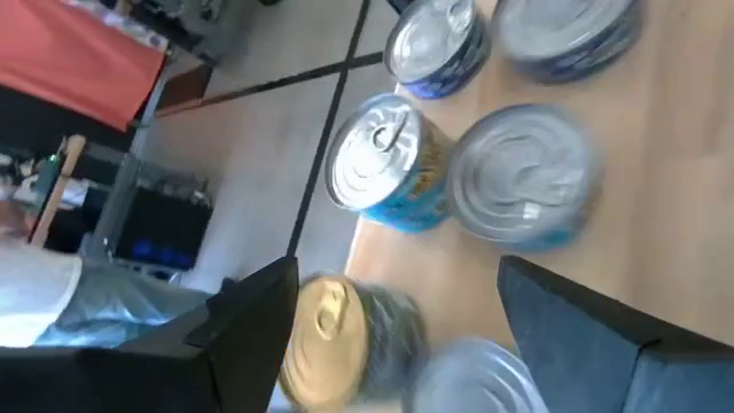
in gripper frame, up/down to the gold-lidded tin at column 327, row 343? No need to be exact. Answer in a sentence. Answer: In the wrist camera image, the vertical offset of the gold-lidded tin at column 327, row 343 from the gripper's pointing line is 95mm down.
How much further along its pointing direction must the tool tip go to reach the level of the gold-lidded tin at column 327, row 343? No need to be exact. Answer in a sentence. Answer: Along where the gripper points, the separation between its tips and the gold-lidded tin at column 327, row 343 is 85mm.
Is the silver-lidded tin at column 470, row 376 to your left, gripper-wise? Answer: No.
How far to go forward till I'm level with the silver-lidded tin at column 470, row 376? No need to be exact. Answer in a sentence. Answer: The forward distance from the fingertips along the gripper's axis to the silver-lidded tin at column 470, row 376 is 54mm.
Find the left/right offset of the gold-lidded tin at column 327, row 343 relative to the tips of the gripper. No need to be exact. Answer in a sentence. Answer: To be in line with the gold-lidded tin at column 327, row 343, the fingertips should slide 36mm to the left.
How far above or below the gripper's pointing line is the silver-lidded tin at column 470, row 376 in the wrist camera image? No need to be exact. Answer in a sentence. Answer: In the gripper's frame, the silver-lidded tin at column 470, row 376 sits relative to its pointing line, up or down, at 91mm down.
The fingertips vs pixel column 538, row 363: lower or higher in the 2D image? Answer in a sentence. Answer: The fingertips are higher in the 2D image.
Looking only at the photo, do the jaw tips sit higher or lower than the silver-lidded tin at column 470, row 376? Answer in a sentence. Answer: In the photo, the jaw tips appear higher than the silver-lidded tin at column 470, row 376.
